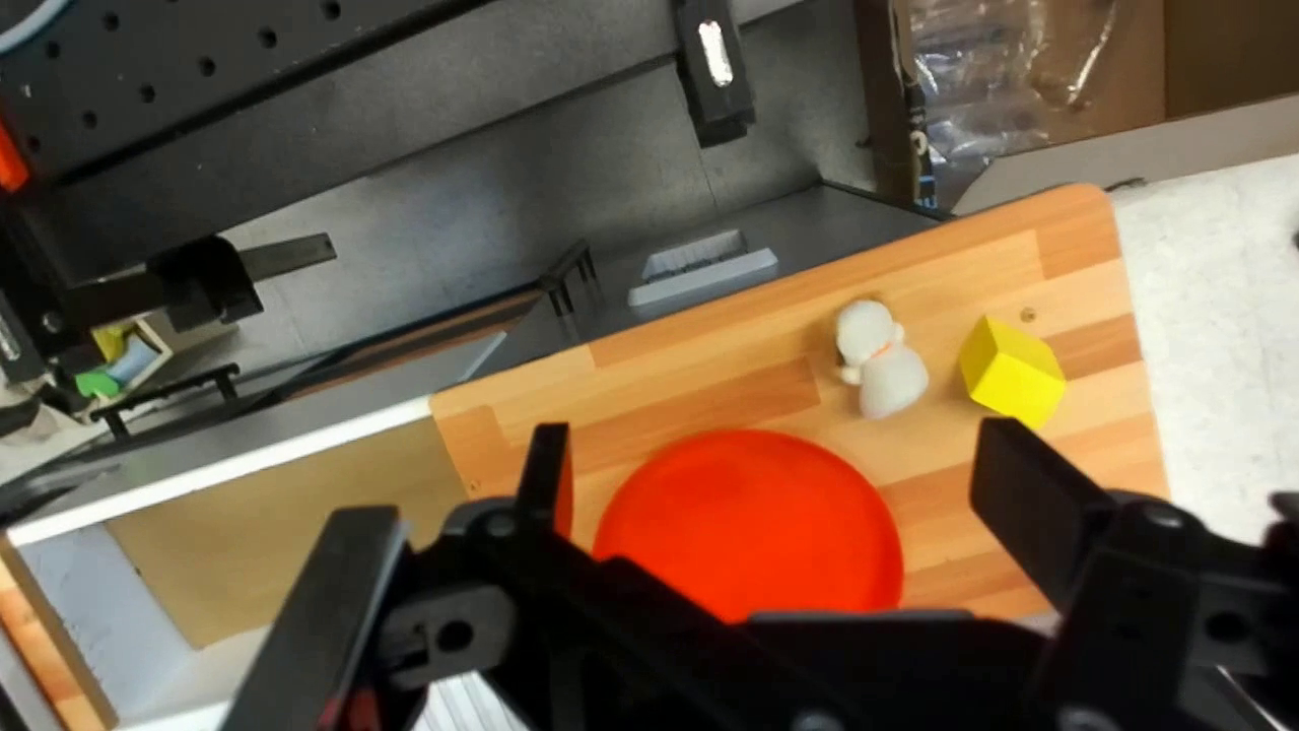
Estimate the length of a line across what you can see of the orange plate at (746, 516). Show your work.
True size ≈ 17.5 cm
Opposite edges: (596, 537), (888, 513)
Apparent size = √((888 − 596)² + (537 − 513)²) = 293 px
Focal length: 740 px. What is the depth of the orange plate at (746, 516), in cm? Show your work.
Depth = focal length × true size / apparent size = 740 × 17.5 / 293 = 44.2 cm
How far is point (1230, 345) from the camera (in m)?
0.696
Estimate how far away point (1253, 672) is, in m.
0.114
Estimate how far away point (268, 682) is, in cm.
8.2
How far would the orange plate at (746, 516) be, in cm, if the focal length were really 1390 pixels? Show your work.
Depth = focal length × true size / apparent size = 1390 × 17.5 / 293 = 83.0 cm
